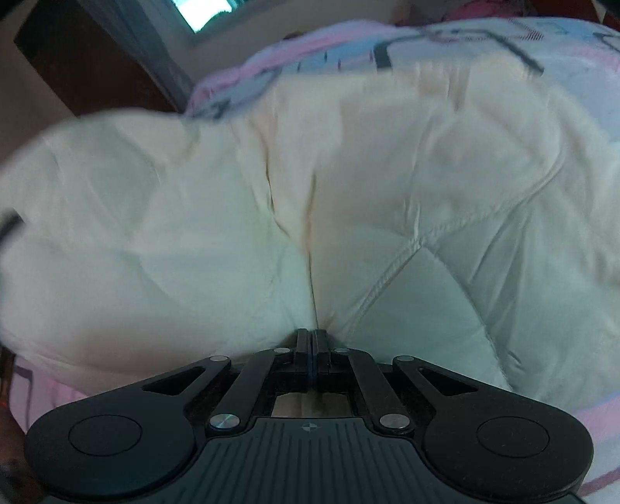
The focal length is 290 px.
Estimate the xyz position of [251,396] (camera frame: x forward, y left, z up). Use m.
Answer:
(0.069, 0.016, -0.034)

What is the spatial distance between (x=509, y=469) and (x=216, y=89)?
87.3cm

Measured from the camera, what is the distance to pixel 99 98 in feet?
4.655

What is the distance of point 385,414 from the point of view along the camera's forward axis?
0.060 meters

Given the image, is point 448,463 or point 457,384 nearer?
point 448,463

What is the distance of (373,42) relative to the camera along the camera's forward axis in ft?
1.455

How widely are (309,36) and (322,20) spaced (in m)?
1.032

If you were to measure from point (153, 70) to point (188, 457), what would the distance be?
208.2 cm

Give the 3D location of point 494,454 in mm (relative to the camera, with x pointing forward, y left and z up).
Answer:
(41, -37, -38)

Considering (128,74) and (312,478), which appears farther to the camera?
(128,74)

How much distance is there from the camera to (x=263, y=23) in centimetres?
129.8

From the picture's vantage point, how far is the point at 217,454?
4.7 cm

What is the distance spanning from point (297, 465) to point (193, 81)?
215.3cm

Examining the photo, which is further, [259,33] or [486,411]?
[259,33]

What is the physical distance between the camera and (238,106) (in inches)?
16.99

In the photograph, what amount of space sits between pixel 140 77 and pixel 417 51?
1.930 metres

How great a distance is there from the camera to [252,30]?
1.331m

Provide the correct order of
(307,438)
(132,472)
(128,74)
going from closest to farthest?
(132,472) < (307,438) < (128,74)

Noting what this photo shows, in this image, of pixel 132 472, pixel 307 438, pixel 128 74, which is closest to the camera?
pixel 132 472

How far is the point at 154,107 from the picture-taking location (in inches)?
62.76

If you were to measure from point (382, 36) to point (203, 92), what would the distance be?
0.829m

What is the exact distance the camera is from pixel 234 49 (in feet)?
4.653

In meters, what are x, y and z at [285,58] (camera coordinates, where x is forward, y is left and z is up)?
(0.626, 0.074, 0.558)
